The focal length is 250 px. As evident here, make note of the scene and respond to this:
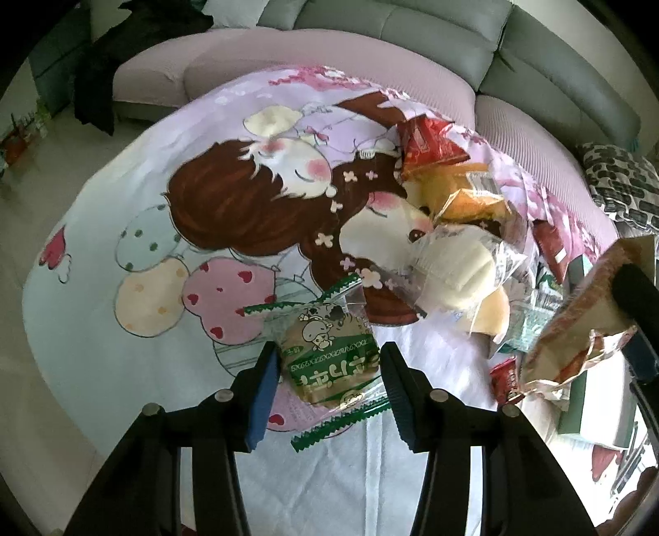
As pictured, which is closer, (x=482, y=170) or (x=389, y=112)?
(x=482, y=170)

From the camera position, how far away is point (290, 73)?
0.294 meters

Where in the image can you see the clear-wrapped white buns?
(457, 268)

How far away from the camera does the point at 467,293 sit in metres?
0.137

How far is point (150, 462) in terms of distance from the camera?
42 mm

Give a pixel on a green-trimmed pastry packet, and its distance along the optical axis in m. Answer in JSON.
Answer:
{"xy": [325, 354], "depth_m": 0.110}

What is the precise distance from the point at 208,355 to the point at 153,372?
0.135ft

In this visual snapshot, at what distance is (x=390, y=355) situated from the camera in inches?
3.98

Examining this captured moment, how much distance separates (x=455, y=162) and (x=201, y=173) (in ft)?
0.768

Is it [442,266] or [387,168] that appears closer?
[442,266]

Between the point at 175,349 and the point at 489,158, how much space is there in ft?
1.371

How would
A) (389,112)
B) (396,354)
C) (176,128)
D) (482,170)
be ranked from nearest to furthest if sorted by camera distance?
(396,354)
(482,170)
(176,128)
(389,112)

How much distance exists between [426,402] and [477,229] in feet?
0.432

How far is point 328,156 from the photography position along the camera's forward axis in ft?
0.705

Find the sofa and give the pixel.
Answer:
[412,45]

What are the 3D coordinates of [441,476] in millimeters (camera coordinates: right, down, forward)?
(26, 45, 42)

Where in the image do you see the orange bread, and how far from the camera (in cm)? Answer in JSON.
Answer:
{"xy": [465, 193], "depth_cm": 17.7}

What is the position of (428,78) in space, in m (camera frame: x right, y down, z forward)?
(0.241, -0.495, 0.425)

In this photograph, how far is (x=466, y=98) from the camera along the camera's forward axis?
0.463m

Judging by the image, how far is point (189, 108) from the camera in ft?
0.752

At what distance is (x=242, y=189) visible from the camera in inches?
7.32

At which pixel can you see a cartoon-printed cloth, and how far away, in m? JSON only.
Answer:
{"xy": [173, 230], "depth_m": 0.161}
